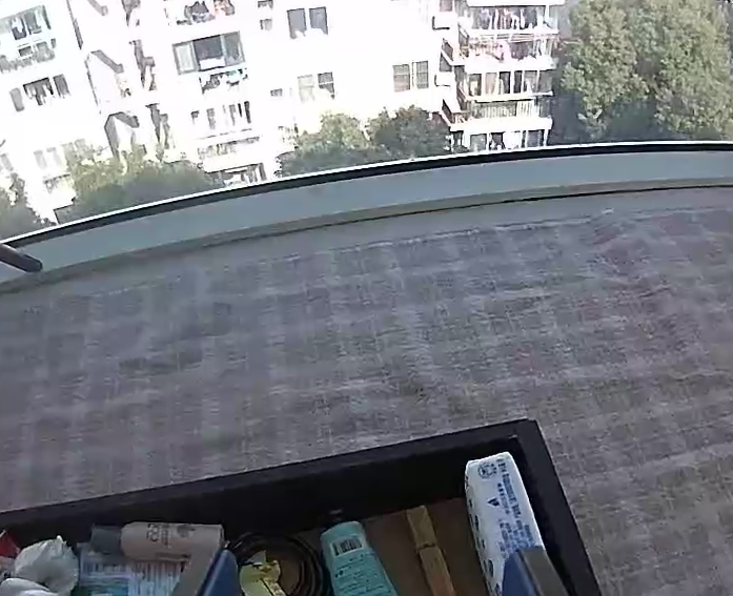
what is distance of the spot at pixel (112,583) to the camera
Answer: approx. 295 millimeters
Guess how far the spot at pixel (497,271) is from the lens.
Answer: approx. 485 millimeters
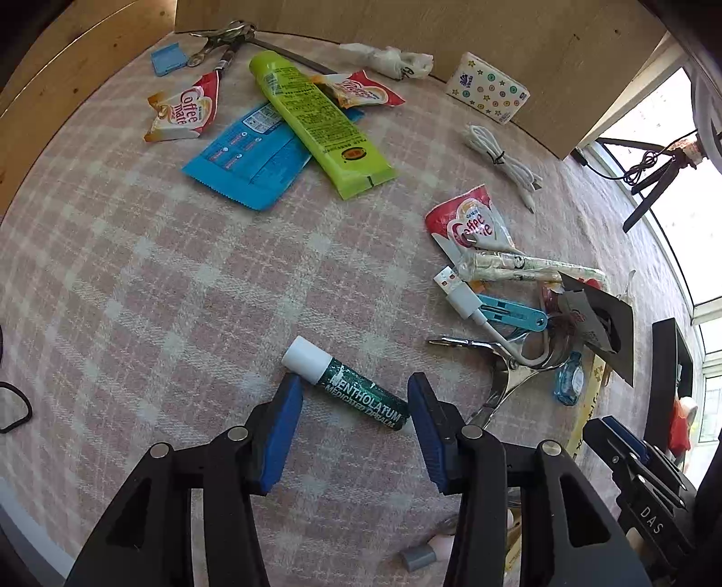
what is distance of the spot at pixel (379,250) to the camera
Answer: approx. 148 millimeters
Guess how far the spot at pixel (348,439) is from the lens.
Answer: approx. 123 millimeters
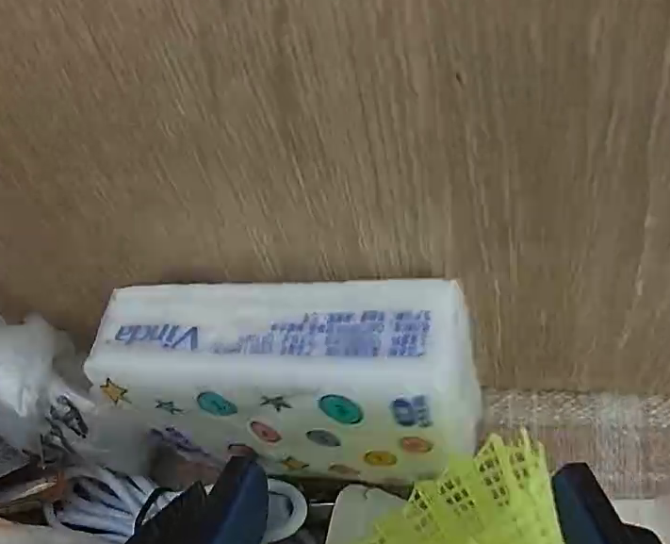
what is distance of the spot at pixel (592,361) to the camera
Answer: approx. 121 millimeters
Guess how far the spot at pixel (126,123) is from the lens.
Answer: approx. 94 millimeters
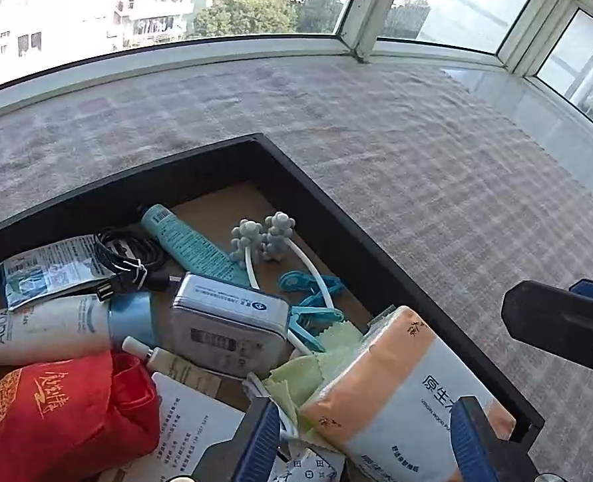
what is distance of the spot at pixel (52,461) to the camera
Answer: approx. 136 millimeters
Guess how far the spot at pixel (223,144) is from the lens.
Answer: approx. 355 millimeters
